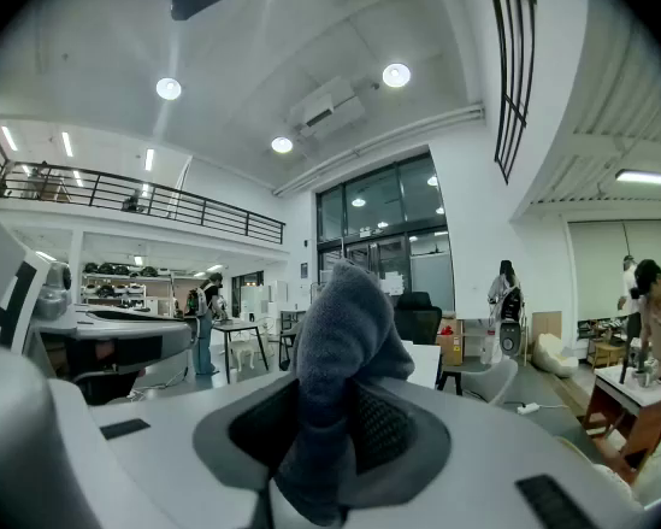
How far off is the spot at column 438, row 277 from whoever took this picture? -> 358cm
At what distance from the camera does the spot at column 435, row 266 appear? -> 365cm
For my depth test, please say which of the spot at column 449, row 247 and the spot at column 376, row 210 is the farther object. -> the spot at column 376, row 210
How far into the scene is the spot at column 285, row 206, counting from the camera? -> 621cm
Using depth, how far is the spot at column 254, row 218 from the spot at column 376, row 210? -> 344cm
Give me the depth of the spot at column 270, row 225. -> 555cm
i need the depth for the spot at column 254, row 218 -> 511cm
